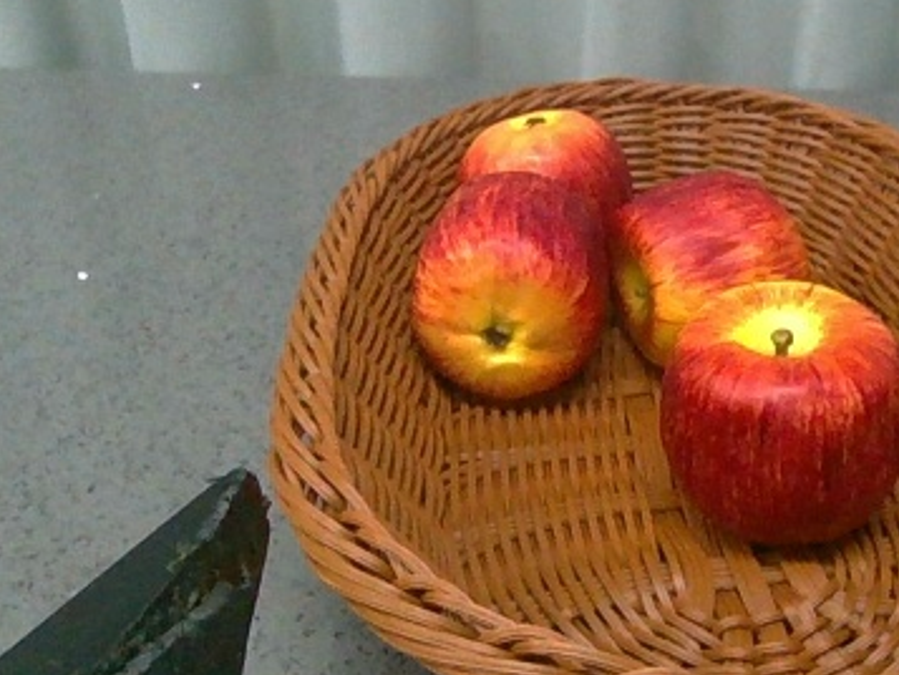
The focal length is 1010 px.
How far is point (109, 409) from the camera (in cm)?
35.3
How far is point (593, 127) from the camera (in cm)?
38.5
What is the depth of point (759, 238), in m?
0.329
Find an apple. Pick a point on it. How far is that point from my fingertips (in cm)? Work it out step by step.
Where the fingertips would meet: at (668, 486), depth ≈ 10.2 cm
Apple: at (786, 386), depth ≈ 24.7 cm
Forward = object depth - fingertip depth = 24.7 - 10.2 = 14.5 cm
Right of the fingertips ≈ 4.2 cm
Down from the fingertips ≈ 0.6 cm
Total distance = sqrt(forward^2 + right^2 + down^2) = sqrt(14.5^2 + 4.2^2 + 0.6^2) = 15.1 cm
